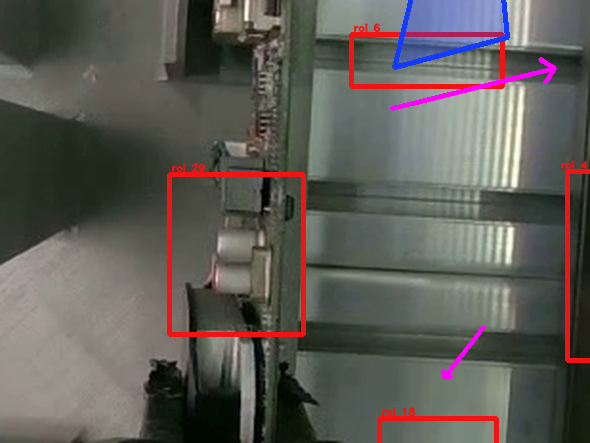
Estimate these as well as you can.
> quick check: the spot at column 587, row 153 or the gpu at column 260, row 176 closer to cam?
the gpu at column 260, row 176
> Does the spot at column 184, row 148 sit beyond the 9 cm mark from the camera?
yes
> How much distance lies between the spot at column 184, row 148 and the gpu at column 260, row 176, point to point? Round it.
7 cm
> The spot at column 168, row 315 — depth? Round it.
21 cm
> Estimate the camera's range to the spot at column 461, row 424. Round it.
23 cm
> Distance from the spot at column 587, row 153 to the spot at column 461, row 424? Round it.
8 cm
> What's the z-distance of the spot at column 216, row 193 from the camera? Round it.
21 cm
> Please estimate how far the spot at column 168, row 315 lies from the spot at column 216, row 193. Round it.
4 cm
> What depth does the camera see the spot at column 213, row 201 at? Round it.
21 cm
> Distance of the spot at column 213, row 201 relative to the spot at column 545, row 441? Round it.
12 cm
